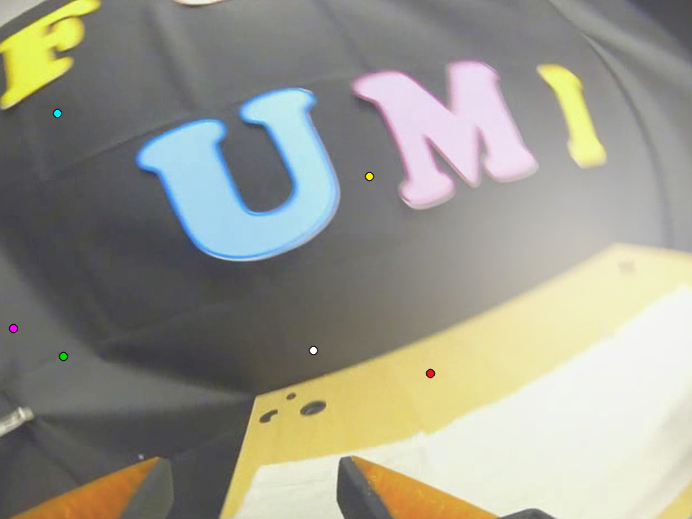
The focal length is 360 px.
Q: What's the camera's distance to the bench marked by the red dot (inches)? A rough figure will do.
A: 26 inches
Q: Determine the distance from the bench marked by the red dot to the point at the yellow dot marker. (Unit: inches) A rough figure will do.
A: 18 inches
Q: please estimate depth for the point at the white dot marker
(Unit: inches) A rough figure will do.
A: 29 inches
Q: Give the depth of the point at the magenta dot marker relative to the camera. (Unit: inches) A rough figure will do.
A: 20 inches
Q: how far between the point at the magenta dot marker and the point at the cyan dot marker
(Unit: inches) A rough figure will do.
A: 23 inches
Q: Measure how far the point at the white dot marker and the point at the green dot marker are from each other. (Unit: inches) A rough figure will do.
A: 23 inches
